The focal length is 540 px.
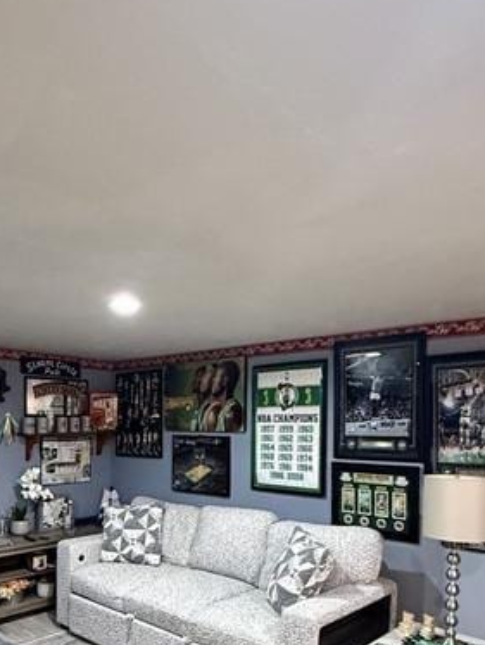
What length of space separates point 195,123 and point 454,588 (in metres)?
2.44

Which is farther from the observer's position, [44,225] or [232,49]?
[44,225]

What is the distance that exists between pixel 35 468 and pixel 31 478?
135mm

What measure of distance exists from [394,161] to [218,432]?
124 inches

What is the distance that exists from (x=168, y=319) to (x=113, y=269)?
98cm

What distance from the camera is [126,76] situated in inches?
44.1

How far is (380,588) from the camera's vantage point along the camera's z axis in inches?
115

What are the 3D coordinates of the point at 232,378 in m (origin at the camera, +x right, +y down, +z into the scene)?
(-0.10, 0.49, 4.28)

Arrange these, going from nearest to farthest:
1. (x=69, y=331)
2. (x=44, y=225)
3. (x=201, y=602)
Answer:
1. (x=44, y=225)
2. (x=201, y=602)
3. (x=69, y=331)

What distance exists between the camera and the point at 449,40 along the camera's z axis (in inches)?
42.3

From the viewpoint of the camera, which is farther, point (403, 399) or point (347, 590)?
point (403, 399)

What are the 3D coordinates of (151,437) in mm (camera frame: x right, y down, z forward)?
(-848, 1085, 4744)

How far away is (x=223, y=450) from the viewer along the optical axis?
4252 mm

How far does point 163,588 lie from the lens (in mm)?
3194

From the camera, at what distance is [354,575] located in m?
3.00

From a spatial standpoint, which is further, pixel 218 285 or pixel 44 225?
pixel 218 285

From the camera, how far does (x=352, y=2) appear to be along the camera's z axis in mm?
986

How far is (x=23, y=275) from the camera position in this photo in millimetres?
2296

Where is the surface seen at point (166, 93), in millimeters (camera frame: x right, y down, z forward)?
(-159, -423, 1173)

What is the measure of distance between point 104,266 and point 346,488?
7.39 ft

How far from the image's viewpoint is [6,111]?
1.20 m

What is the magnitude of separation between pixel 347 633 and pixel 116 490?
9.59 ft

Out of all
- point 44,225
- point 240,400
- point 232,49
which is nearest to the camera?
point 232,49
